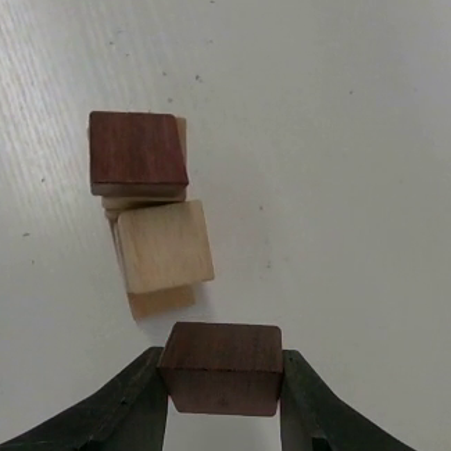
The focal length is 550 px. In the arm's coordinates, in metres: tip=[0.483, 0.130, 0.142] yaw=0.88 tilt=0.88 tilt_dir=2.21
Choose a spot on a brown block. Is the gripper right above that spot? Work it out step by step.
Brown block: at (221, 368)
Spot straight below the gripper: (222, 361)
Offset right in the image ≈ -0.003 m
Offset up in the image ≈ 0.001 m
Image right, in the arm's axes = (cos(yaw), sin(yaw)) = (cos(0.88), sin(0.88)) = (0.637, 0.771)
Image up, in the arm's axes = (-sin(yaw), cos(yaw)) = (-0.771, 0.637)
Move = offset right × image right + offset up × image up = -0.003 × (0.637, 0.771) + 0.001 × (-0.771, 0.637) = (-0.003, -0.002) m
Goal = tip + move = (0.483, 0.130) + (-0.003, -0.002) = (0.480, 0.128) m
Length of the move = √((-0.003)² + (-0.002)²) = 0.004 m
Lined up (within 0.02 m)? 0.004 < 0.02, so yes
